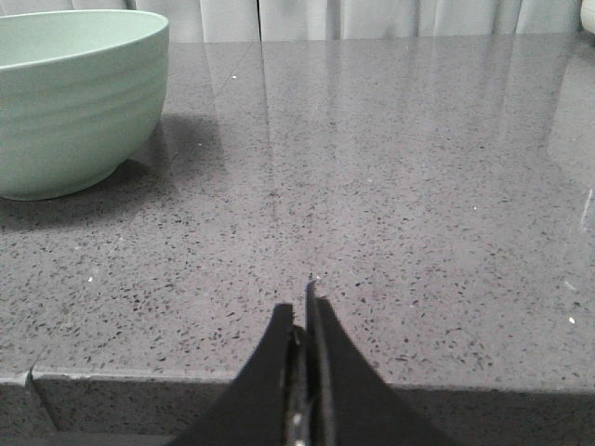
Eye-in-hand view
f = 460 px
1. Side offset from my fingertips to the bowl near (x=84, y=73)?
Approximately 112 mm left.
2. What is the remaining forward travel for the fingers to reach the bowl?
It's 148 mm.
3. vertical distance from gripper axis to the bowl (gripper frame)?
Moving 54 mm up aligns it.
